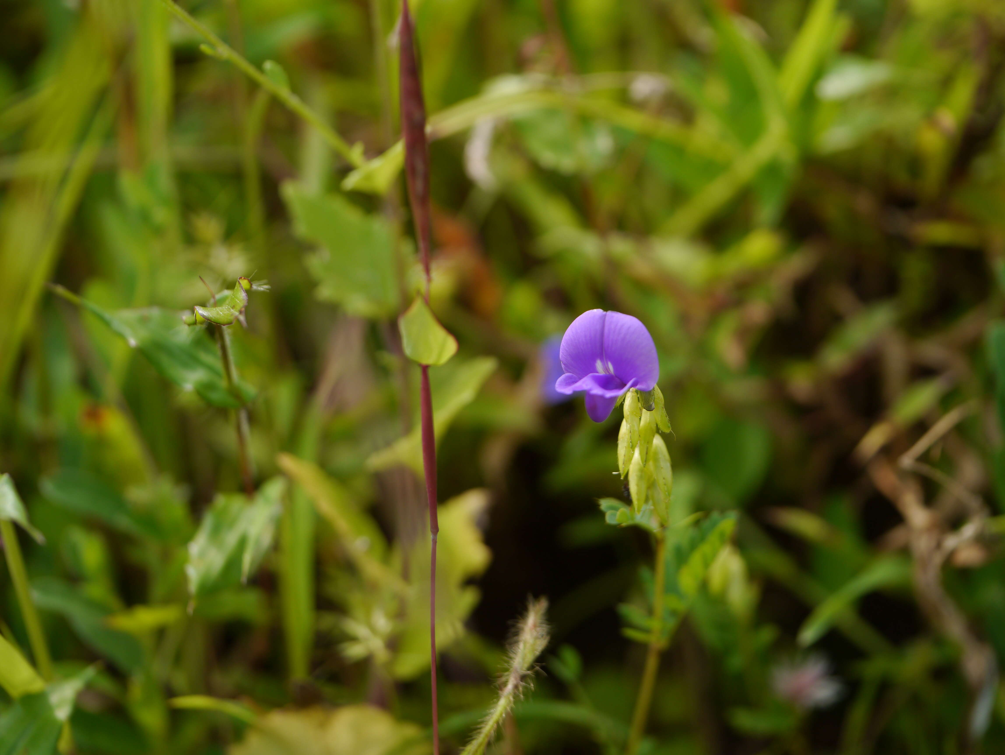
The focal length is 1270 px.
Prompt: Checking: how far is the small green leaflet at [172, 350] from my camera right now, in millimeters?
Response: 171

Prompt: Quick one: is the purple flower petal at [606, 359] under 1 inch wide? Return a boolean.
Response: True

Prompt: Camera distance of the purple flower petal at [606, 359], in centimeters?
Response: 15

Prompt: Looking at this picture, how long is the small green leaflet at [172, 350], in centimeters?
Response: 3

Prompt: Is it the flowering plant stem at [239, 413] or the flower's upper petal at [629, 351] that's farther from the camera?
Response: flowering plant stem

